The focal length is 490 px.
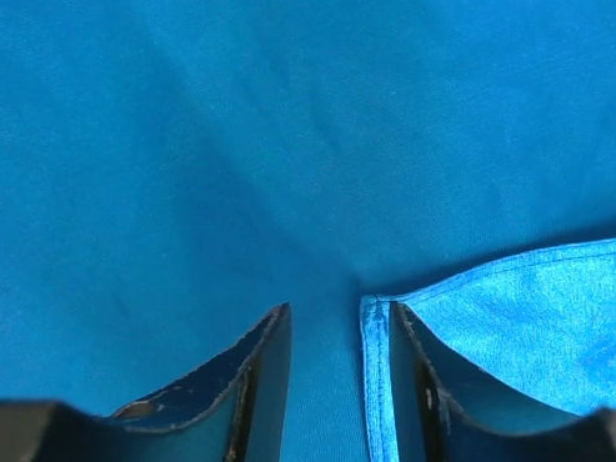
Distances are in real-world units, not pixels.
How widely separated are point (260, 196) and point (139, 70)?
48 mm

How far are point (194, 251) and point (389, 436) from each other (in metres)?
0.100

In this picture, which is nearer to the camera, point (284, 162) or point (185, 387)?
point (185, 387)

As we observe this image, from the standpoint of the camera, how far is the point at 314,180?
154 mm

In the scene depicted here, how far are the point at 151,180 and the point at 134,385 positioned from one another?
0.068 m

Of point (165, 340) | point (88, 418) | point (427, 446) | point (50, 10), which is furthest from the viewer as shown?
point (165, 340)

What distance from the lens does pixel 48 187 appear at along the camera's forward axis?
5.64 inches

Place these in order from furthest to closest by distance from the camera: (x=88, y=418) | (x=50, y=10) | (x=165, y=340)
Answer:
(x=165, y=340) → (x=50, y=10) → (x=88, y=418)

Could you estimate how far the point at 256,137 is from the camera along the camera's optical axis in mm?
148

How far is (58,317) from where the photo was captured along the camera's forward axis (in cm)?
15.3

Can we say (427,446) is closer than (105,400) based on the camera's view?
Yes

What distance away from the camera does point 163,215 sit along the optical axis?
15.0 centimetres

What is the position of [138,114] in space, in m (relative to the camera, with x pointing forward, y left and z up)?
(0.142, 0.047, 0.032)

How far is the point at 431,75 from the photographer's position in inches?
5.92

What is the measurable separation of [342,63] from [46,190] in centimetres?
9.2

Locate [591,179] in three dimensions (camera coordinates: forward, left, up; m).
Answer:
(0.167, -0.101, 0.019)

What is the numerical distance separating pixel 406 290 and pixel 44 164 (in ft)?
0.384

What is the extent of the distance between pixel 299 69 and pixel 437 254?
75 millimetres

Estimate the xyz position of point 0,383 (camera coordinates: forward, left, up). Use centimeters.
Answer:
(15.5, 9.5, -4.8)

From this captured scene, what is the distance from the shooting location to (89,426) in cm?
3.7

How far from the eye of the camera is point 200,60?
0.461ft

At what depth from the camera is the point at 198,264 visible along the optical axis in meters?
0.155

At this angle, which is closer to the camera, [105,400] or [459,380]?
[459,380]
